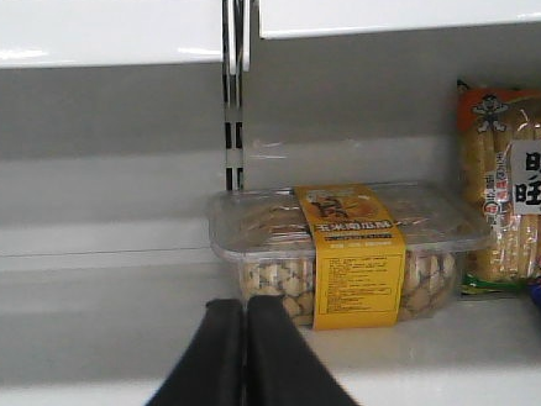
Q1. Compared with the point at (x=230, y=188), is the point at (x=394, y=326) farther from the camera?
A1. nope

Q2. Judging from the image, how far is the point at (x=96, y=240) from the point at (x=205, y=52)?
A2. about 45.4cm

Q3. How far is the point at (x=88, y=88) located from the point at (x=405, y=87)?
A3. about 31.6cm

